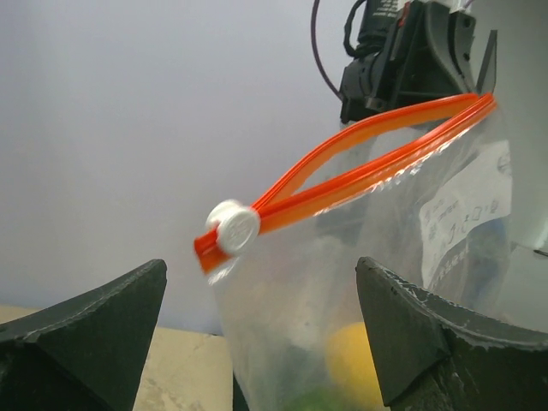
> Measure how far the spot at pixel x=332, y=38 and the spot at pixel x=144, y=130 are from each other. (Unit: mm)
448
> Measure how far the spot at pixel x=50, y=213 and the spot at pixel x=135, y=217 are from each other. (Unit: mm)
177
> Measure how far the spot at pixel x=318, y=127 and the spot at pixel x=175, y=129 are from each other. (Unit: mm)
310
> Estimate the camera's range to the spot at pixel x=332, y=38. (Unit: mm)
713
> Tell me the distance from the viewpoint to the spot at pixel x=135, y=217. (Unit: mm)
730
